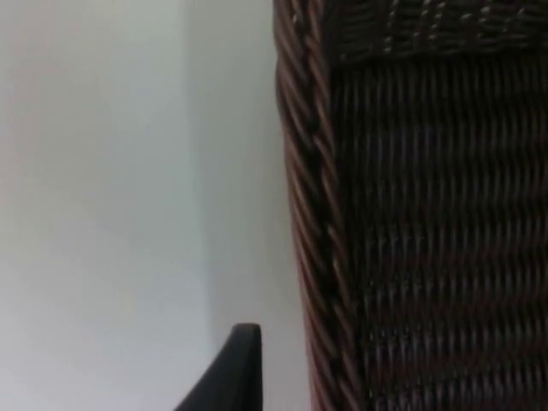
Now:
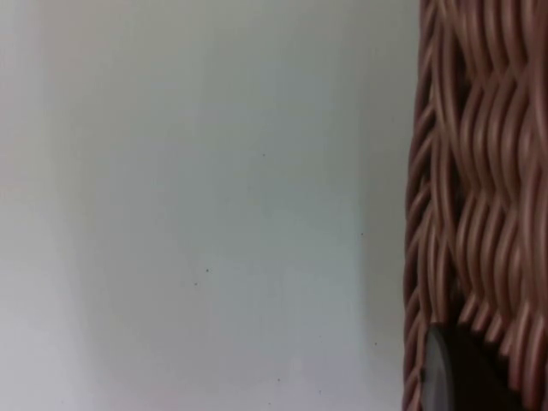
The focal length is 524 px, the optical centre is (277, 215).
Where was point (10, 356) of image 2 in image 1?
out of view
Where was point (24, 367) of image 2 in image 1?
out of view
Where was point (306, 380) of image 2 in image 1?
out of view
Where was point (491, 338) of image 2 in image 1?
moved
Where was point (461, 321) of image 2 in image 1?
moved
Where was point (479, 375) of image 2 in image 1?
on the gripper
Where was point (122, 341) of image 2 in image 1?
out of view
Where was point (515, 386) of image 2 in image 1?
on the gripper
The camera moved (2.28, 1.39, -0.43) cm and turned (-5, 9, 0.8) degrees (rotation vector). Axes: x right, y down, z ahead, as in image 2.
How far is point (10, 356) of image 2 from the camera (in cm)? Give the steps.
Match in image 1: out of view, so can't triangulate
Depth by eye ≈ 21.5 cm
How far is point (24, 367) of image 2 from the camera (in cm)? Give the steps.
Match in image 1: out of view, so can't triangulate
Depth by eye ≈ 21.7 cm
